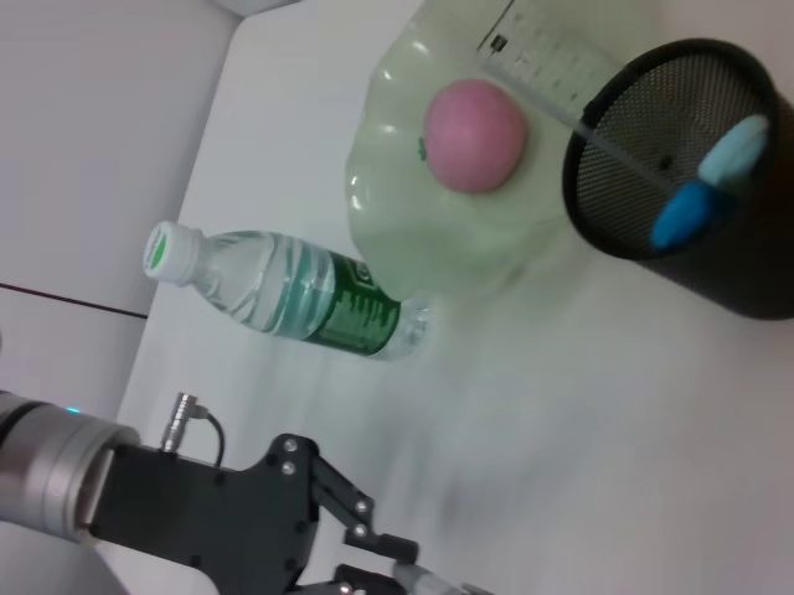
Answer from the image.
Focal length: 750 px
- The bottle less wide than 10 cm?
= Yes.
- The bottle length in cm? Round it. Number only.
= 18
- What distance is the bottle from the camera at in cm? Round it. Number only.
= 42
